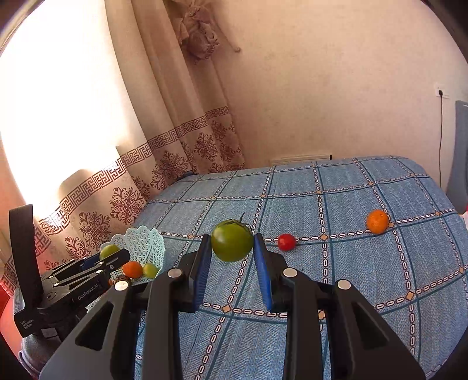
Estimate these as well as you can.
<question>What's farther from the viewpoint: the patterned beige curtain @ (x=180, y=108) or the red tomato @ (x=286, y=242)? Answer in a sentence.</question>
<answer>As for the patterned beige curtain @ (x=180, y=108) and the red tomato @ (x=286, y=242), the farther away is the patterned beige curtain.</answer>
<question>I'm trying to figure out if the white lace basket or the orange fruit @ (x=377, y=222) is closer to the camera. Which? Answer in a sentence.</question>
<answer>From the camera's viewpoint, the closer of the white lace basket and the orange fruit @ (x=377, y=222) is the orange fruit.</answer>
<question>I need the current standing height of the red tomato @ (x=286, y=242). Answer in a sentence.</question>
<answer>The red tomato @ (x=286, y=242) rises 1.9 centimetres from the work surface.</answer>
